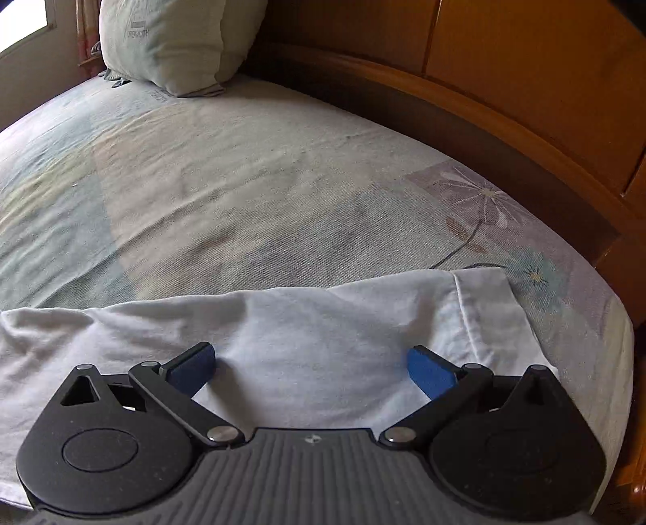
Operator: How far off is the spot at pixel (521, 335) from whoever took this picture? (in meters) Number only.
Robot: 0.144
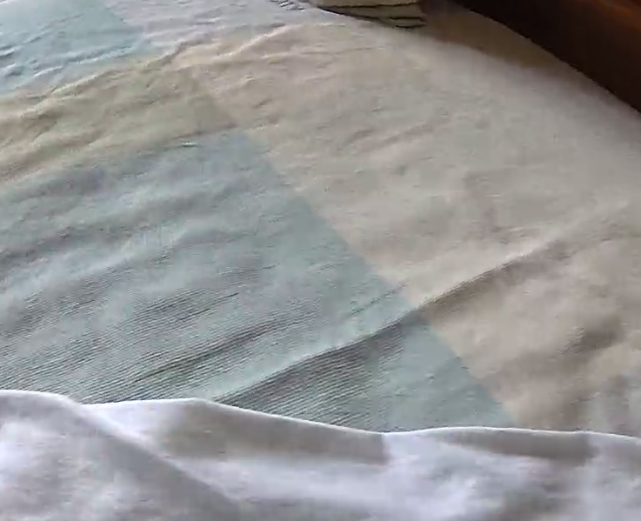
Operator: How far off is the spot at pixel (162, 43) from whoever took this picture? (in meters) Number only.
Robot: 0.453
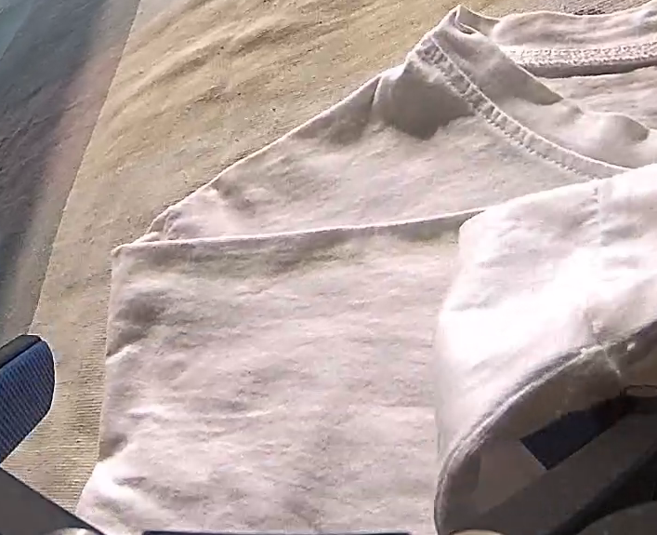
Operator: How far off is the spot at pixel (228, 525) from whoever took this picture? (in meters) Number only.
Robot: 0.204
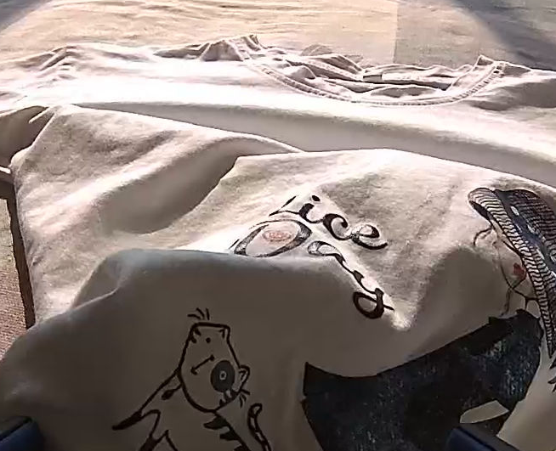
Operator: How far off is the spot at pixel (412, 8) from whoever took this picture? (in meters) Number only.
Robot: 0.581
